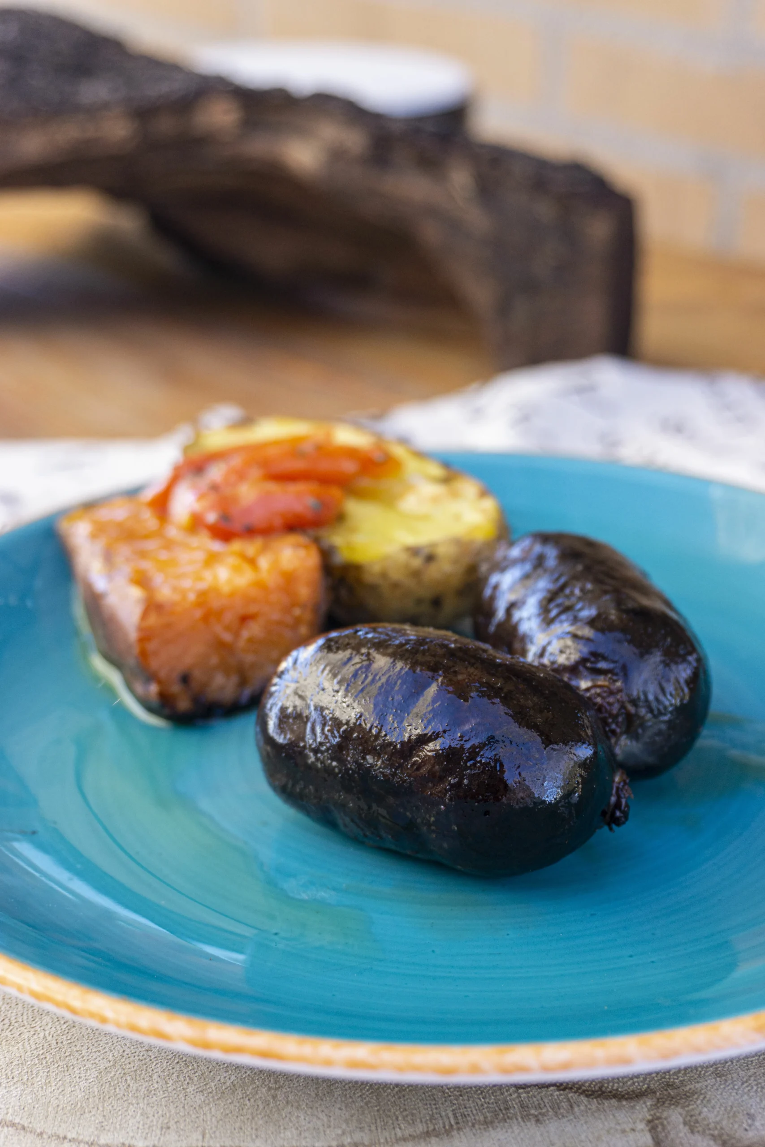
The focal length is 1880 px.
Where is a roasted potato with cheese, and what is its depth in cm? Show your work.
Pixel: (391, 528)
Edge pixels: (240, 424), (476, 588)
Span in the image = √((476 − 240)² + (588 − 424)²) = 287 px
Real span ≈ 7.6 cm
Distance from the camera = focal length × real span / span in the image = 1880 × 7.6 / 287 = 49.8 cm
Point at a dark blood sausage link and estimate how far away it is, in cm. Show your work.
Pixel: (439, 748)
Edge pixels: (264, 700), (625, 803)
Span in the image = √((625 − 264)² + (803 − 700)²) = 375 px
Real span ≈ 7.8 cm
Distance from the camera = focal length × real span / span in the image = 1880 × 7.8 / 375 = 39.1 cm
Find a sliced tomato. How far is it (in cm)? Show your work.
Pixel: (267, 484)
Edge pixels: (148, 502), (398, 463)
Span in the image = √((398 − 148)² + (502 − 463)²) = 253 px
Real span ≈ 6.7 cm
Distance from the camera = focal length × real span / span in the image = 1880 × 6.7 / 253 = 49.8 cm
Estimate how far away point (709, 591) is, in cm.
49.5
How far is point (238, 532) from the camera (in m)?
0.48
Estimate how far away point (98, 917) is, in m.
0.38
